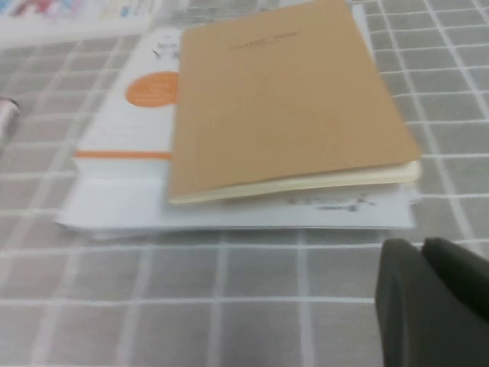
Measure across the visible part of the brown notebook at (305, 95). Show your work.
Actual span ≈ 13.7 cm
Edge pixels: (177, 108), (386, 88)
Span in pixels = √((386 − 177)² + (108 − 88)²) = 210 px
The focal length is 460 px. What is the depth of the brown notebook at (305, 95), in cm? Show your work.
Distance = focal length × actual span ÷ span in pixels = 460 × 13.7 ÷ 210 = 30.0 cm
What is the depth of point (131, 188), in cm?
30.0
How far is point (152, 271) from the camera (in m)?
0.279
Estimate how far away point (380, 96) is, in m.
0.282
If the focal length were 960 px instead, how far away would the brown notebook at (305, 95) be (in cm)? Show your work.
Distance = focal length × actual span ÷ span in pixels = 960 × 13.7 ÷ 210 = 62.6 cm
